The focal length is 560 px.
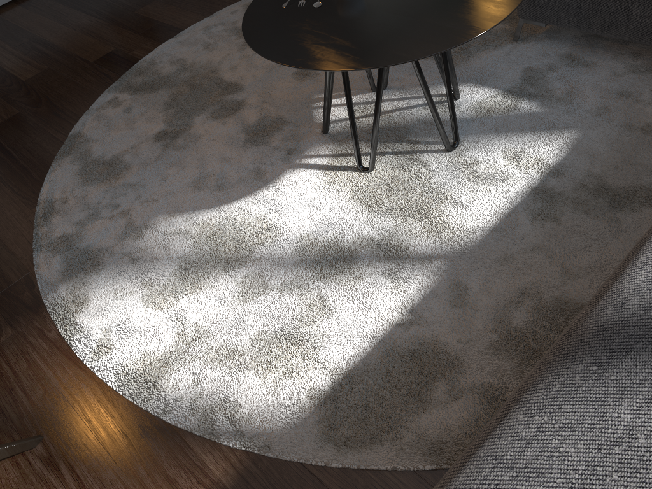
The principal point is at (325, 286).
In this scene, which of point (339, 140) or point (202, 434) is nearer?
point (202, 434)

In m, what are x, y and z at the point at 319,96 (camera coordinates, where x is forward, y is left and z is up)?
(2.23, 0.02, 0.75)

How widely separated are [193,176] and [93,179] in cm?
43

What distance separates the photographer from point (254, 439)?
52.2 inches

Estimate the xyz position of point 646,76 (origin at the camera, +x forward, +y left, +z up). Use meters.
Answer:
(1.92, -1.09, 0.72)

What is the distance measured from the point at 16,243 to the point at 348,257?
48.5 inches

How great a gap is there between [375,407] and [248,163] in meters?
1.10

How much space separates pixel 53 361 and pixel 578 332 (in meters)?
1.39

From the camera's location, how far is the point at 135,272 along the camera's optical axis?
5.82 feet

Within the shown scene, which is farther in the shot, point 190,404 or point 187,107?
point 187,107

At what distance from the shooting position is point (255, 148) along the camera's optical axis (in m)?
2.09

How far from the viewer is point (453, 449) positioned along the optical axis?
3.99 feet

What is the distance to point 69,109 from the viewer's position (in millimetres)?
2603

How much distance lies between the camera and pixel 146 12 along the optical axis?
125 inches

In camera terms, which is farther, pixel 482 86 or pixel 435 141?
pixel 482 86

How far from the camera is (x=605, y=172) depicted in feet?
5.46

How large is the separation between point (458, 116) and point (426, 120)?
108mm

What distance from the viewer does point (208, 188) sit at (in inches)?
78.2

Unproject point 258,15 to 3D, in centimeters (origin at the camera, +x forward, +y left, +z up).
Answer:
(173, 21, 83)

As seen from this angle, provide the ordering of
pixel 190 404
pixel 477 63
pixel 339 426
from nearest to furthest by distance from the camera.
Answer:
pixel 339 426, pixel 190 404, pixel 477 63

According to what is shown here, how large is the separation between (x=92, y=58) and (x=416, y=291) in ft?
7.70

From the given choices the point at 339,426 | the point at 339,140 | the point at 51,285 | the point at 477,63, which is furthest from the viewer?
the point at 477,63

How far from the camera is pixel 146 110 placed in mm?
2436
